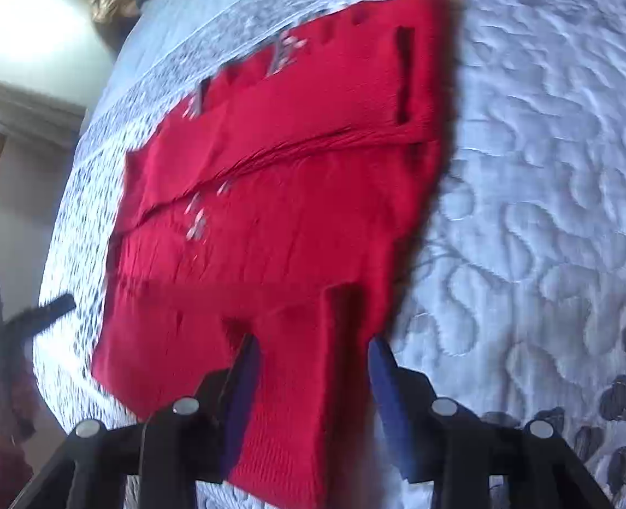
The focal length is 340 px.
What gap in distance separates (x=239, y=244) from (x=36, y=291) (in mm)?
1413

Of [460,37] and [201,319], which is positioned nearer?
[460,37]

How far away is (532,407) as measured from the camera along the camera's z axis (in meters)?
0.109

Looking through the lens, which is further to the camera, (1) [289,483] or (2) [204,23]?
(2) [204,23]

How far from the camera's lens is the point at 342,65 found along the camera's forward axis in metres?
0.238

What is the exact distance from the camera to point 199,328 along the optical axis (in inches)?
10.42

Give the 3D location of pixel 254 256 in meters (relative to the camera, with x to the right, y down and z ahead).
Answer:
(-0.043, 0.002, 0.246)

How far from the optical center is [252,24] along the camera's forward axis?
38.1 cm

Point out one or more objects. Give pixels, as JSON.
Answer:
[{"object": "red sleeve", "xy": [8, 480]}]

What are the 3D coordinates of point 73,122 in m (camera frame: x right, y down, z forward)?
(-1.031, -0.580, 1.089)

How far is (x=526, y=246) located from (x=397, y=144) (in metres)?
0.096

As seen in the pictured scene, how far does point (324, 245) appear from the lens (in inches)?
8.07

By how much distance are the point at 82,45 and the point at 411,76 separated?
1880mm

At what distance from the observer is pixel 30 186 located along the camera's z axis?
40.63 inches

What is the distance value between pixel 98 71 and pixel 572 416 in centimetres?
199.2

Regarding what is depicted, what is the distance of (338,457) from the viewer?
0.158 meters

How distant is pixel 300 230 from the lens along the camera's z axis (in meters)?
0.223

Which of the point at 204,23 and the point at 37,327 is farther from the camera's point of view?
the point at 204,23
